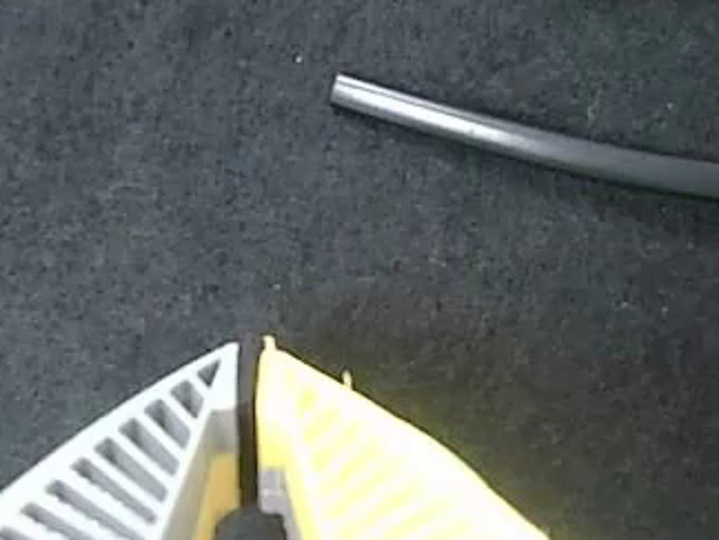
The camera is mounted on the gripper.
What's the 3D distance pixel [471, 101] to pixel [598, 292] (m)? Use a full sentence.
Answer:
The 3D distance between pixel [471, 101] and pixel [598, 292] comes to 0.032 m.
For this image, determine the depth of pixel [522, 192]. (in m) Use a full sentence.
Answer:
Pixel [522, 192] has a depth from the camera of 0.143 m.
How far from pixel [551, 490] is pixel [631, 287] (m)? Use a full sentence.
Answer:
Taking depth into account, pixel [631, 287] and pixel [551, 490] are 0.030 m apart.
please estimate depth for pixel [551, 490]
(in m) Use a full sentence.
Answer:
Pixel [551, 490] appears at a camera distance of 0.141 m.
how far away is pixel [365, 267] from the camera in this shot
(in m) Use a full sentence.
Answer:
The picture puts pixel [365, 267] at a depth of 0.142 m.
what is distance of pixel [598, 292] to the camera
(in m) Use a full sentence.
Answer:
By my estimate, pixel [598, 292] is 0.142 m from the camera.
